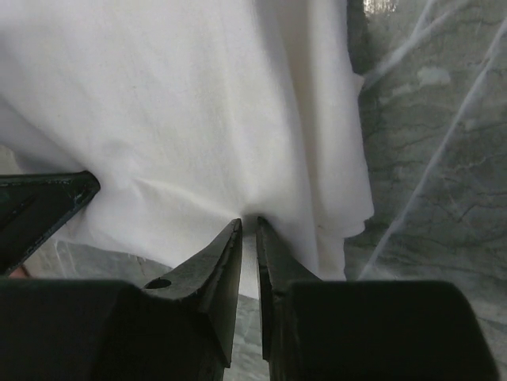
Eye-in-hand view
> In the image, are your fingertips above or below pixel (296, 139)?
below
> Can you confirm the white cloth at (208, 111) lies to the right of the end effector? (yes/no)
no
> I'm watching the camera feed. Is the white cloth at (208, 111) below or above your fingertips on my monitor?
above
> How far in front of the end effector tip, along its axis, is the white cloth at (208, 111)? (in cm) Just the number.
3.5
